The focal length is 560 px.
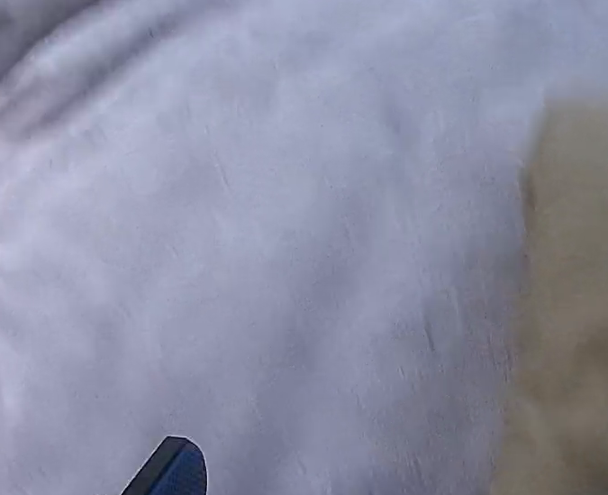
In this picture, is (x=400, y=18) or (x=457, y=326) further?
(x=400, y=18)

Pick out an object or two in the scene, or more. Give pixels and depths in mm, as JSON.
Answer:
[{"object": "pale lilac blanket", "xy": [158, 176], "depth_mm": 272}]

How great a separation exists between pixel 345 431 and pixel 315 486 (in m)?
0.022

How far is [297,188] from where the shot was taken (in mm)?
246

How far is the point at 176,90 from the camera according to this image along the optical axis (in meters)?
0.303

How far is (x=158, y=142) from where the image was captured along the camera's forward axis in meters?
0.284

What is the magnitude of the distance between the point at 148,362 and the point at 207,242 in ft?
0.190

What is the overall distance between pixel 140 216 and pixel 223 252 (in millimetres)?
53

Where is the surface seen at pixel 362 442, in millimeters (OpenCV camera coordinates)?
(19, 67, 182)

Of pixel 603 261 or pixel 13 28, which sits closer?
pixel 603 261

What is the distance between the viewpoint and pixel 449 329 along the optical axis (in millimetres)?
196

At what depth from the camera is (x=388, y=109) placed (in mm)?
256

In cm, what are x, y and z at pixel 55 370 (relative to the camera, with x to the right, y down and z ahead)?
(-11.2, 5.1, 22.6)

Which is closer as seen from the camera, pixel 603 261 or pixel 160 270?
pixel 603 261

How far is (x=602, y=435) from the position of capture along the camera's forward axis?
4.70 inches

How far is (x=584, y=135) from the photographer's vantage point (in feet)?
0.541

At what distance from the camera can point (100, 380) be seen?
0.219 metres
